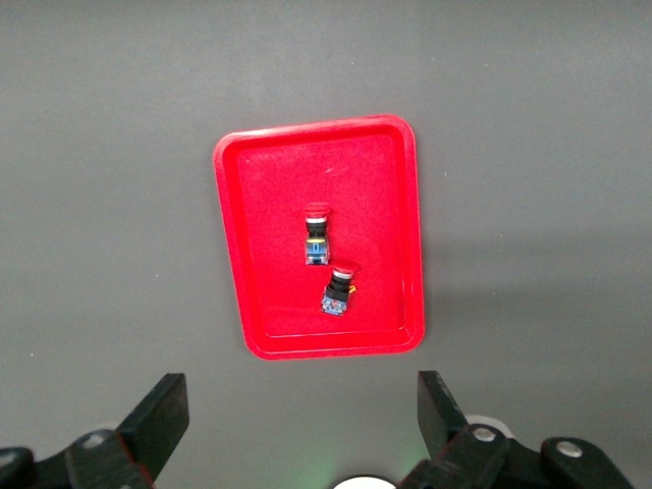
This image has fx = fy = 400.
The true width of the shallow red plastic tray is 267 mm.
